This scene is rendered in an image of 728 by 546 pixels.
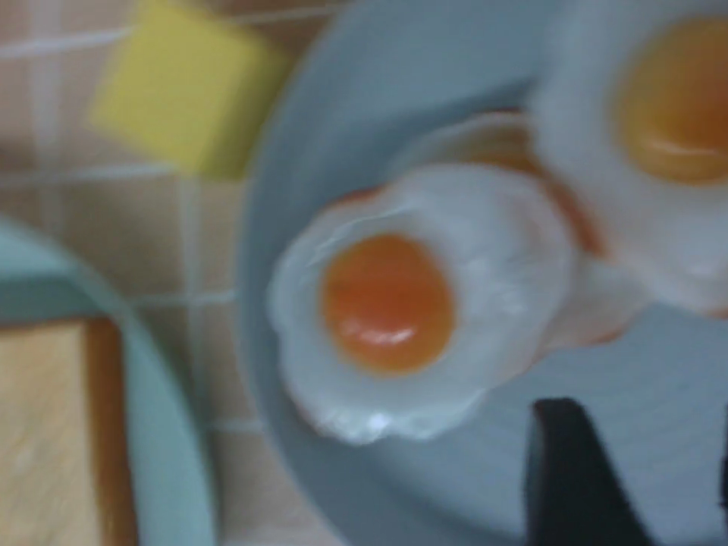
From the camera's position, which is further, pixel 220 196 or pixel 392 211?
pixel 220 196

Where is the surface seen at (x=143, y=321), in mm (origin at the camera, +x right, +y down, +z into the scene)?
(-72, 16, 225)

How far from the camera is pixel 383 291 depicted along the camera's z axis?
0.18 m

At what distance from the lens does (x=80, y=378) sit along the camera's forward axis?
8.27 inches

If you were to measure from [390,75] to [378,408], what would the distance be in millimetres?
93

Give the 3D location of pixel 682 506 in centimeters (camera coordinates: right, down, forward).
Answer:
(8.6, 6.3, 18.5)

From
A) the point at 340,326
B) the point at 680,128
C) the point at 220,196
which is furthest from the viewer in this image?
the point at 220,196

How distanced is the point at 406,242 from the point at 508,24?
6.3 cm

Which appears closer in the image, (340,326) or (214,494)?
(340,326)

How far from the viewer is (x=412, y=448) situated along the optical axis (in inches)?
8.10

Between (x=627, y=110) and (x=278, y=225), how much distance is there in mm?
98

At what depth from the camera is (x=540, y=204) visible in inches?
6.64

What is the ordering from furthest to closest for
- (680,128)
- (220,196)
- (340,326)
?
(220,196)
(340,326)
(680,128)

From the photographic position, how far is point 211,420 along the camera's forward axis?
8.86 inches

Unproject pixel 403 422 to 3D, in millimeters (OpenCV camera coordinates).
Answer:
(11, 42, 191)

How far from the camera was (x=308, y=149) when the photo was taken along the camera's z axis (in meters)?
0.20

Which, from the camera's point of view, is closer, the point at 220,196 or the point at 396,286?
the point at 396,286

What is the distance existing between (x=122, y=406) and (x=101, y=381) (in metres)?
0.01

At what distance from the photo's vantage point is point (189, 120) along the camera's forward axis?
0.594 ft

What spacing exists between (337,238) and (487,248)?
0.04 metres

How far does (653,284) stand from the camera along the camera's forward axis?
0.18m

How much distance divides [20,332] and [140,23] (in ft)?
0.33

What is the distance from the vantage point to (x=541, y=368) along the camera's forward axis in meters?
0.19
